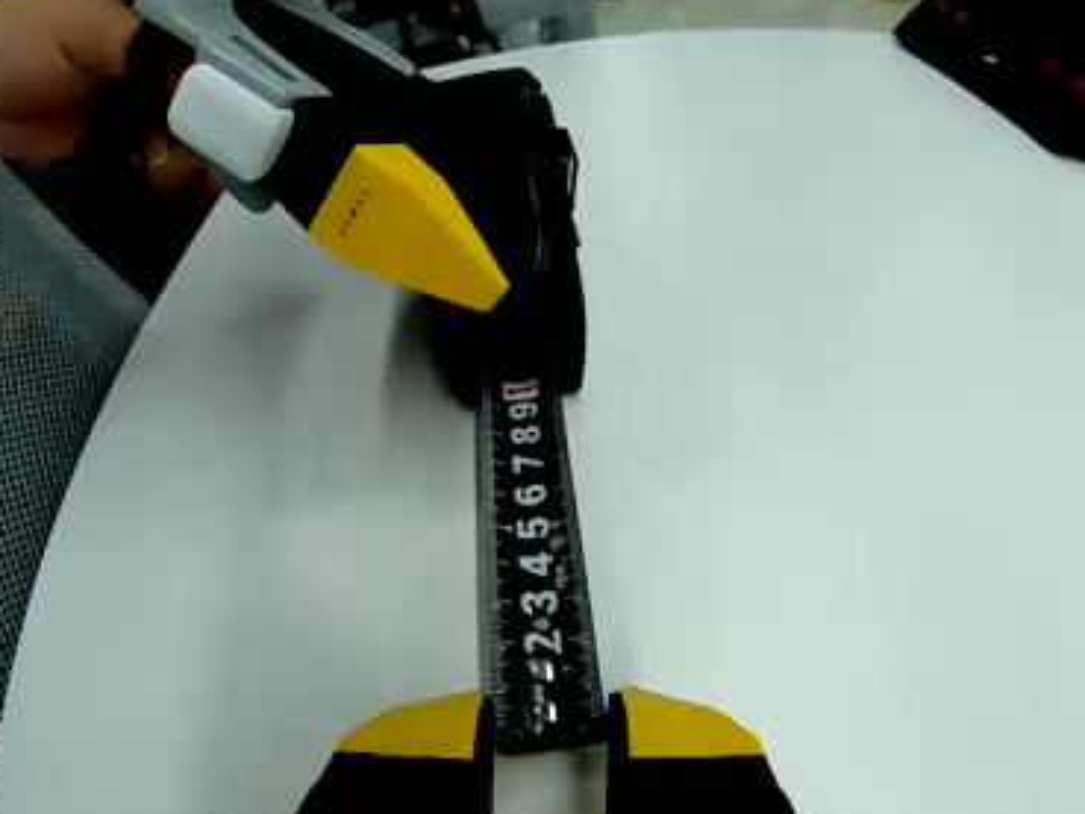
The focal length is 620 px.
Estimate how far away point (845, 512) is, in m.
0.15
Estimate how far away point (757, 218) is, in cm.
24.5
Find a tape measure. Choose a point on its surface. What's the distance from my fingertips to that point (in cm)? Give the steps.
Where the fingertips would meet: at (570, 665), depth ≈ 12.5 cm
Tape measure: at (539, 633), depth ≈ 12.6 cm
Forward = object depth - fingertip depth = 12.6 - 12.5 = 0.1 cm
Right of the fingertips ≈ -0.7 cm
Down from the fingertips ≈ -0.8 cm
Straight-line distance = sqrt(forward^2 + right^2 + down^2) = sqrt(0.1^2 + (-0.7)^2 + (-0.8)^2) = 1.1 cm
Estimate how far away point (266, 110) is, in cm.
12.3
